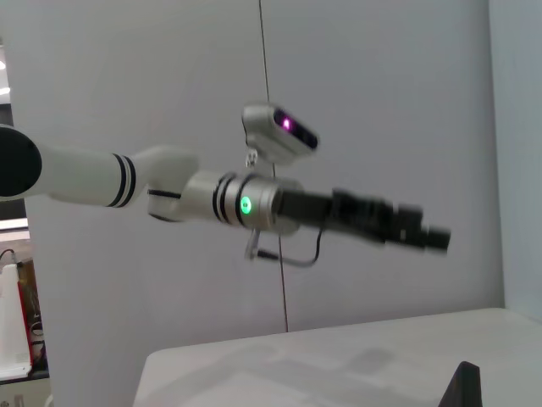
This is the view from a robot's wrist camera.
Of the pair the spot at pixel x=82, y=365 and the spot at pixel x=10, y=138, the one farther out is the spot at pixel x=82, y=365.
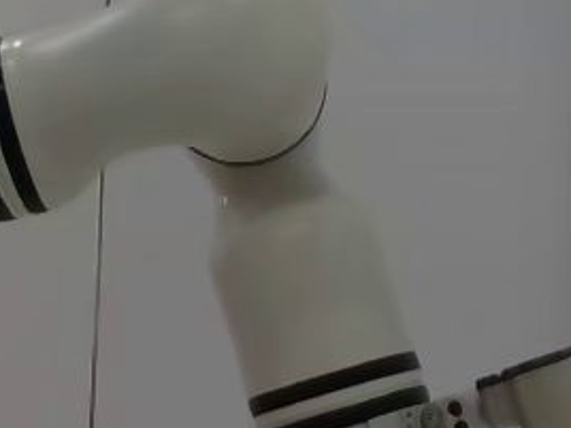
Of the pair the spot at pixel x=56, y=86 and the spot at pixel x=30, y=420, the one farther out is the spot at pixel x=30, y=420.
